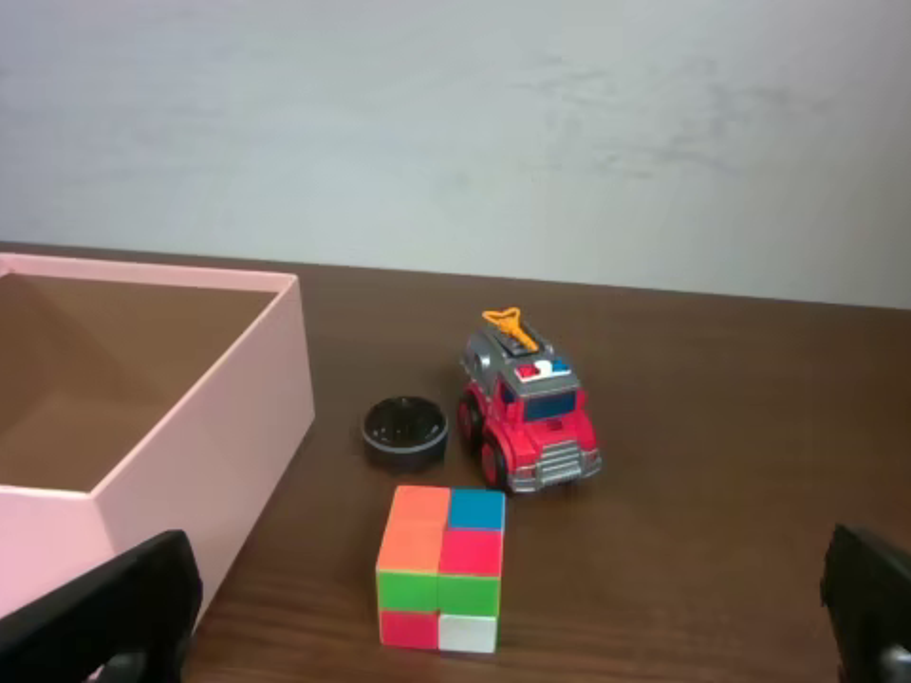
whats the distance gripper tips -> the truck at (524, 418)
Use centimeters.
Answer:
24.8 cm
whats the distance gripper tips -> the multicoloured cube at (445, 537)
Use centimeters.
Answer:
17.5 cm
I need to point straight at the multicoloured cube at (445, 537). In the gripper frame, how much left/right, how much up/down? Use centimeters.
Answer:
left 2.2 cm / down 11.4 cm
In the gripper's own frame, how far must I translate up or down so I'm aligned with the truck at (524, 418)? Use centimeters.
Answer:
down 11.1 cm
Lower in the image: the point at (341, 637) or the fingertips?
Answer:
the point at (341, 637)
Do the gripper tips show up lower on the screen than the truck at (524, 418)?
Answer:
yes
